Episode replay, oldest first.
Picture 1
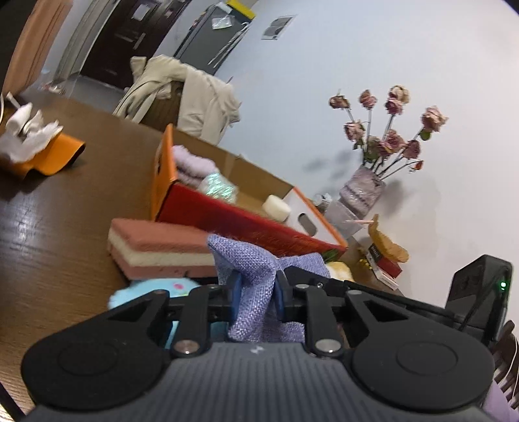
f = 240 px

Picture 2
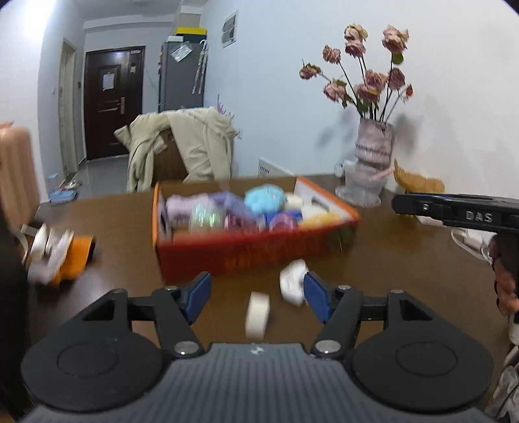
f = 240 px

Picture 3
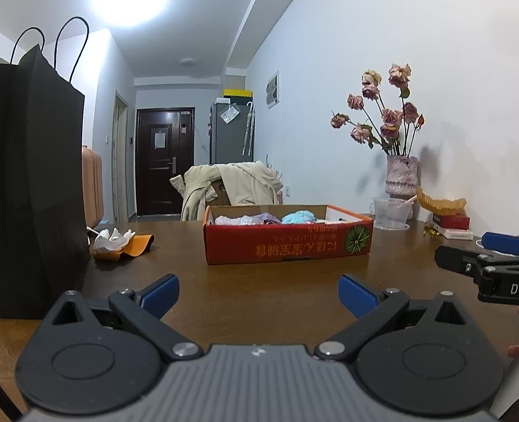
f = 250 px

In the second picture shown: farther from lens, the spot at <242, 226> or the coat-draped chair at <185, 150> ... The coat-draped chair at <185, 150>.
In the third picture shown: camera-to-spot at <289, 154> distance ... 215 cm.
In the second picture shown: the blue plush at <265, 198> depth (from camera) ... 49 cm.
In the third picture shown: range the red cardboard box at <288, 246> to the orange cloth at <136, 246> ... 30 cm.
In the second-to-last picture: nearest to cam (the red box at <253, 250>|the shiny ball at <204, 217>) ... The red box.
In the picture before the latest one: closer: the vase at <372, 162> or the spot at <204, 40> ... The vase at <372, 162>.
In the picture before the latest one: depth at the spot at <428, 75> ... 55 cm.
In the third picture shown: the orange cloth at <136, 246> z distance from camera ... 47 cm.
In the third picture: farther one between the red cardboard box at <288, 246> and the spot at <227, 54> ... The spot at <227, 54>.
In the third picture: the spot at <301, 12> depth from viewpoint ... 163 cm.
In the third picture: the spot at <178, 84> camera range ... 418 cm.
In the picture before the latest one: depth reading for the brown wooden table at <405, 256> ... 41 cm.
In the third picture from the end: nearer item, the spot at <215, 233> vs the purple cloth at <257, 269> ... The purple cloth at <257, 269>.
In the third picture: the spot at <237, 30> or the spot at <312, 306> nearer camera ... The spot at <312, 306>.
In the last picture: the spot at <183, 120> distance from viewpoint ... 453 cm.
